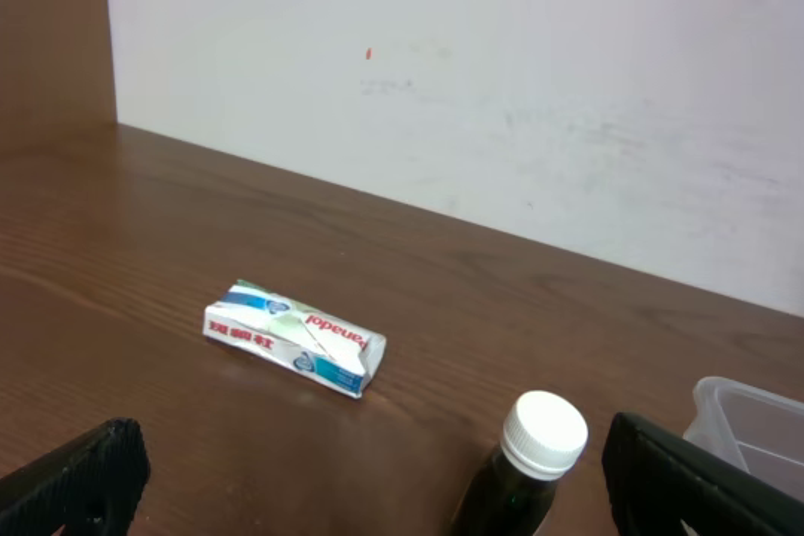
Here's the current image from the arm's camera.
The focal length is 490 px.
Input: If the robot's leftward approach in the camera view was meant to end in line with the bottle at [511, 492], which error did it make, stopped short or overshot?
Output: overshot
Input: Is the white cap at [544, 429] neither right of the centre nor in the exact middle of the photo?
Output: no
